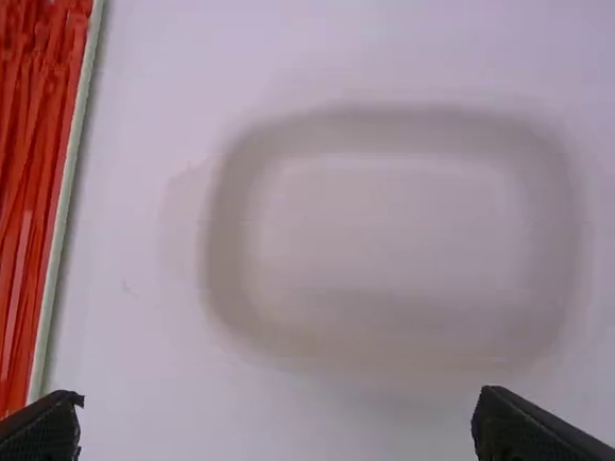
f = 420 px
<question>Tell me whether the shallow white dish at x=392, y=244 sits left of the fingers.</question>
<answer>No.</answer>
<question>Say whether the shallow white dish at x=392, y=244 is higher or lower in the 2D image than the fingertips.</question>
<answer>The shallow white dish at x=392, y=244 is higher in the 2D image.</answer>
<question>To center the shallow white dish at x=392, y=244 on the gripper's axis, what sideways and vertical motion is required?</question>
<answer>Shift 6.5 centimeters right and 2.4 centimeters down.</answer>
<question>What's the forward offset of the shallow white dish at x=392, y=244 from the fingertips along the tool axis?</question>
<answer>Looks like 15.0 centimeters.</answer>
